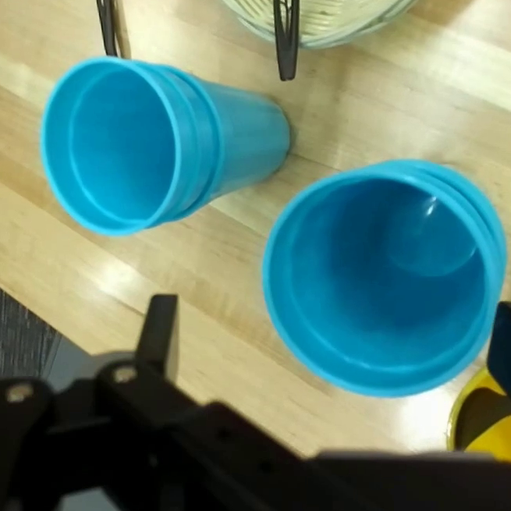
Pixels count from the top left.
How wide should I open the fingers to get around the blue cup @ (385, 256)? Report lengths in millimeters. Just the number. 80
